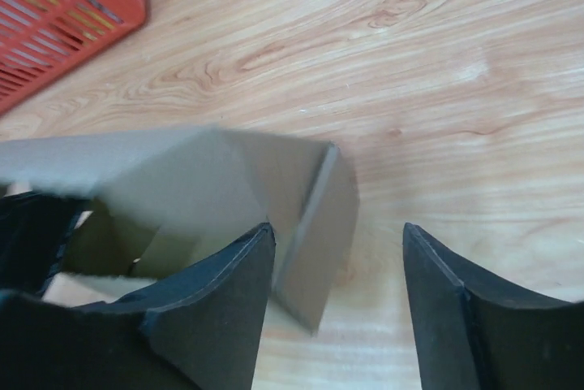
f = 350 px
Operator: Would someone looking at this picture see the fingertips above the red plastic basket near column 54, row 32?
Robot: No.
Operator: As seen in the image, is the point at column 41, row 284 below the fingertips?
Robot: Yes.
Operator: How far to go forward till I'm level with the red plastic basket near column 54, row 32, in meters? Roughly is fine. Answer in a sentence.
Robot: The forward distance from the fingertips along the gripper's axis to the red plastic basket near column 54, row 32 is 0.29 meters.
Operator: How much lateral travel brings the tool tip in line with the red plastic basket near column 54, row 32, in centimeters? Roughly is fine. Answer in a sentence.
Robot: Laterally, the red plastic basket near column 54, row 32 lies away from the gripper tips by 30 centimeters to the left.
